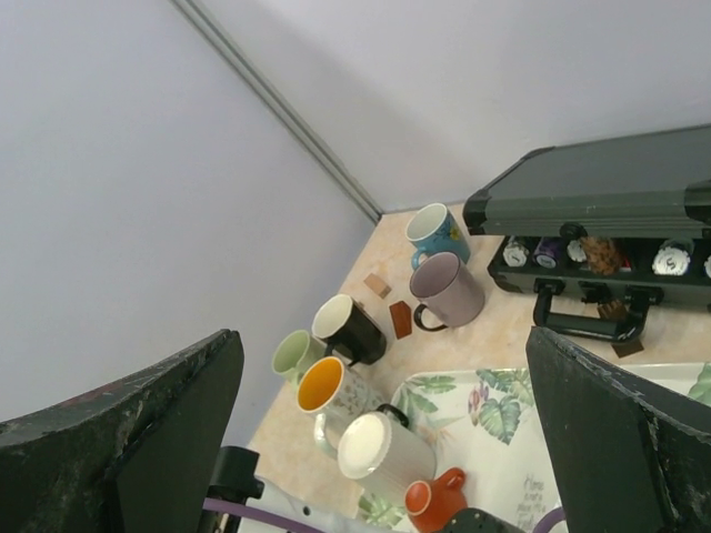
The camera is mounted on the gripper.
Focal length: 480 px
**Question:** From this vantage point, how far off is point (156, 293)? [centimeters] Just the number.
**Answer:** 86.1

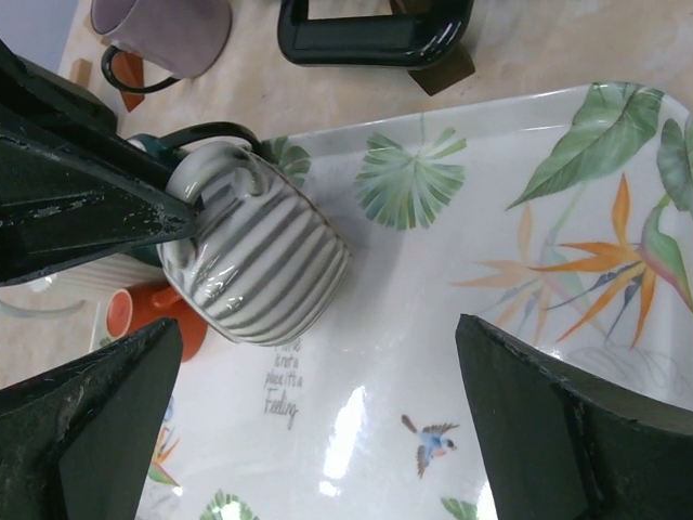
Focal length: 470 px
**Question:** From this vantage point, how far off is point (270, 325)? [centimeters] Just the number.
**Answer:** 21.9

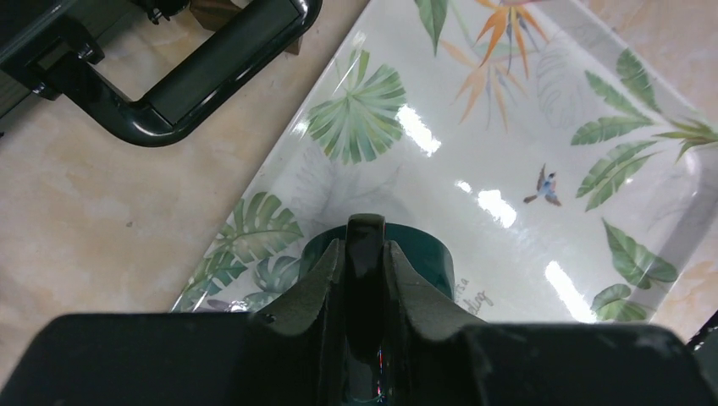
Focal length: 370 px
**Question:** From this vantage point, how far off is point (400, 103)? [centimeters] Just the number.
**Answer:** 24.3

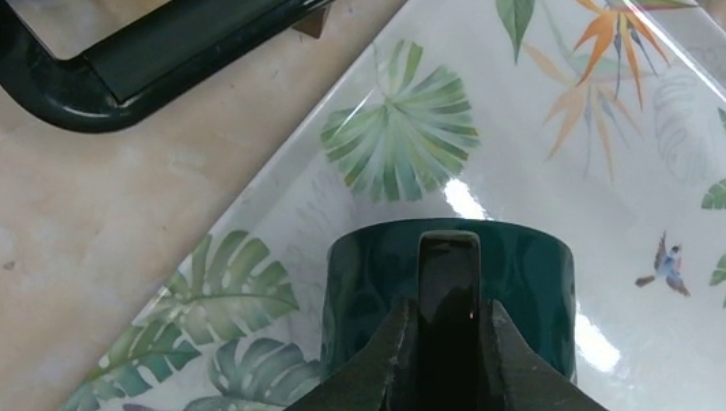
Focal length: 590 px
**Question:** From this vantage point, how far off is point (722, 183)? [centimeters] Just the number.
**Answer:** 28.1

